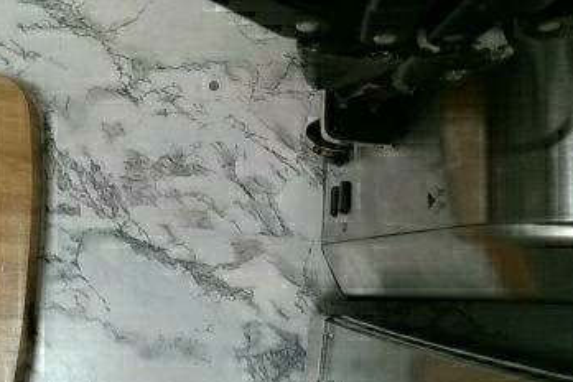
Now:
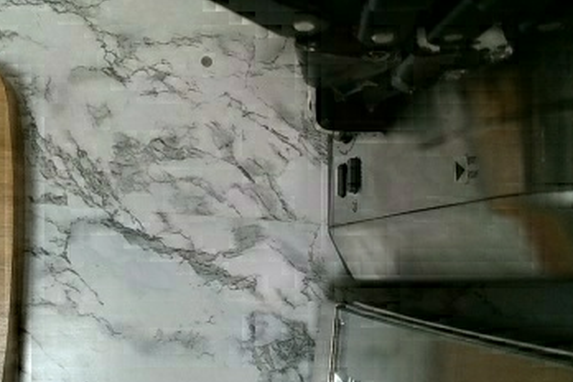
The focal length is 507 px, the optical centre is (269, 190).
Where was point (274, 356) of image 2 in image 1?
[267, 365]
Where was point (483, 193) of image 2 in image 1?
[450, 222]
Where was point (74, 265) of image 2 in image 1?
[84, 272]
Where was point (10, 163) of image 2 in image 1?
[30, 175]
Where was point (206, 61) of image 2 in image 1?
[213, 85]
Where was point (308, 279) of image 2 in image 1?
[302, 292]
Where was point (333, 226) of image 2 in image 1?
[325, 243]
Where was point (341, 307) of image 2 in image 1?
[330, 319]
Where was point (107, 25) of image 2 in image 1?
[123, 49]
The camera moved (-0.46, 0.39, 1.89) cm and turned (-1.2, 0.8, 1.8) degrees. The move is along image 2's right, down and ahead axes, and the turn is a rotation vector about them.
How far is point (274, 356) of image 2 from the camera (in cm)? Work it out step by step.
In image 1: (267, 365)
Lens distortion: small
Corrected for the turn = (267, 365) rotated by (1.2, -0.8, -1.8) degrees = (265, 353)
Shift in x = 265 - 274 = -9 px, too small to triangulate
Depth ≈ 27.2 cm
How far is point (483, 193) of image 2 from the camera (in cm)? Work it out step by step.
In image 1: (450, 222)
Lens distortion: small
Corrected for the turn = (450, 222) rotated by (1.2, -0.8, -1.8) degrees = (443, 206)
Shift in x = 443 - 483 = -40 px
Pixels from centre = 443 - 269 = 174 px
Depth = (focal length × move right - pixels from centre × move ahead) / shift = (507 × (-0.46) - 174 × 1.89) / (-40) = (-233.22 - 328.86) / (-40) = -562.08 / (-40) = 14.1 cm
